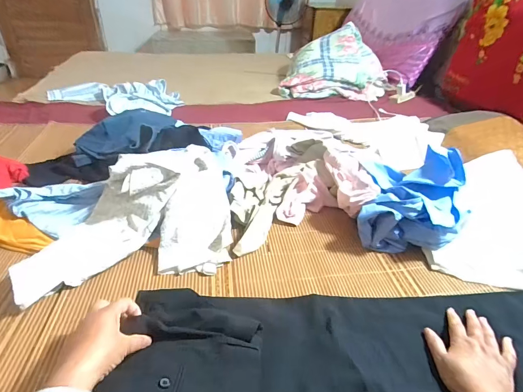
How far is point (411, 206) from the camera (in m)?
0.70
